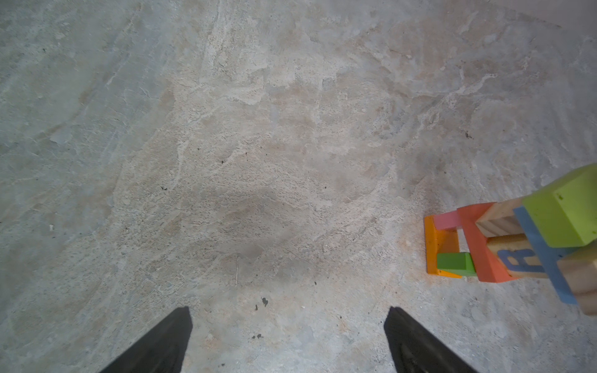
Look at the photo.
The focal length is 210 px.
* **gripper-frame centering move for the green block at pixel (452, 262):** 15.4 centimetres right, then 4.9 centimetres down
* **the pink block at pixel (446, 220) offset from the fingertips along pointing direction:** 11.3 centimetres
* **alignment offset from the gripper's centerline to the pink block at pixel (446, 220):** 15.9 centimetres right, then 2.4 centimetres down
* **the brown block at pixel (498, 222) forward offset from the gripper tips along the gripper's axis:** 7.0 centimetres
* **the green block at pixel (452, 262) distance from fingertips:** 18.3 centimetres
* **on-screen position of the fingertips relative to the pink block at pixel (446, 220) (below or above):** below
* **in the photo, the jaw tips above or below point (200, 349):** above
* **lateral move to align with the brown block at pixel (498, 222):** 16.0 centimetres right
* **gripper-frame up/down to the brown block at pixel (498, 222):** 0.2 centimetres up
